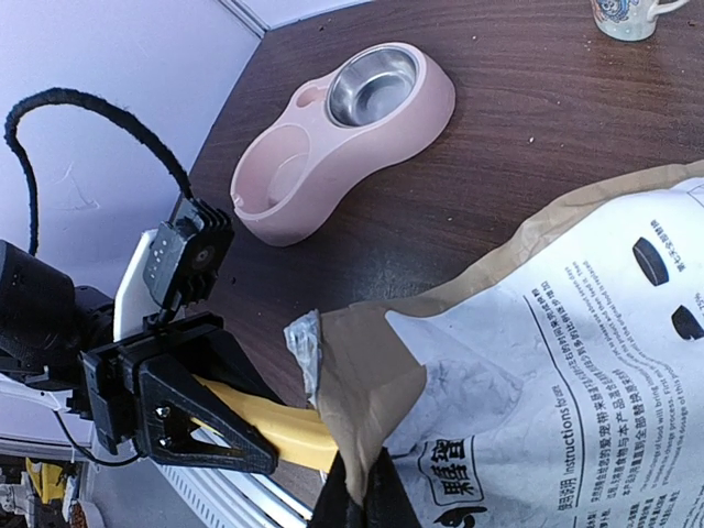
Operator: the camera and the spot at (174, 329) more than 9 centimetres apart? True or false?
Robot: true
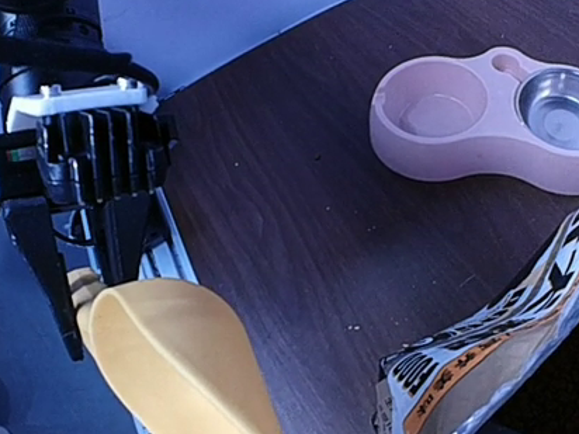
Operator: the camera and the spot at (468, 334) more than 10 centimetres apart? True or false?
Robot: true
